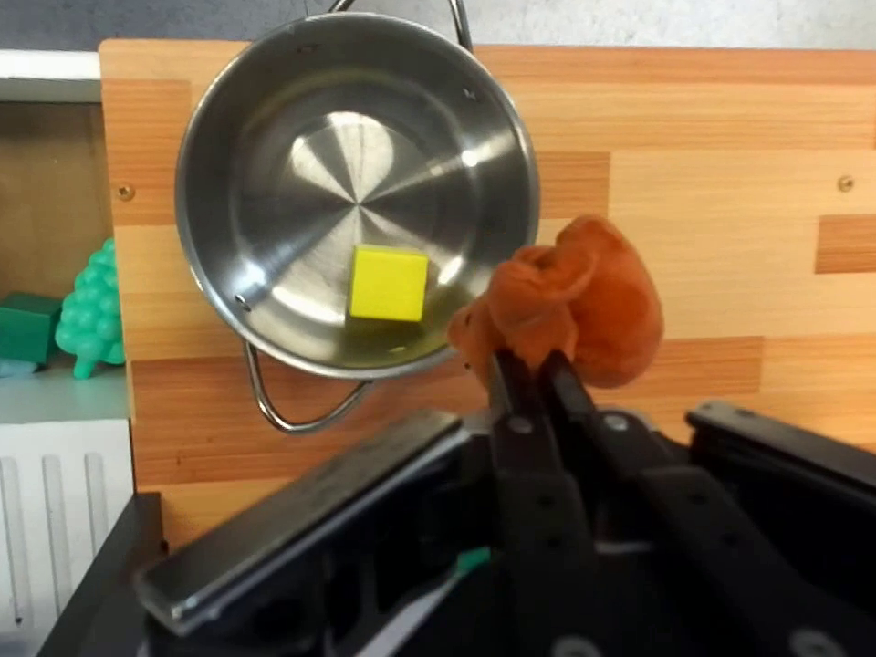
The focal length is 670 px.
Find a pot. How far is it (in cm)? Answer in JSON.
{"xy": [277, 211], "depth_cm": 29.8}
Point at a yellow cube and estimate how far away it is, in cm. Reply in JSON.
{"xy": [389, 285], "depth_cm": 28.2}
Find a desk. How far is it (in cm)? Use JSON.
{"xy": [716, 196], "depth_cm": 32.2}
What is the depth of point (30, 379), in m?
0.375
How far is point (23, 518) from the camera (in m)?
0.312
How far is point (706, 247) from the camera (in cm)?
32.7
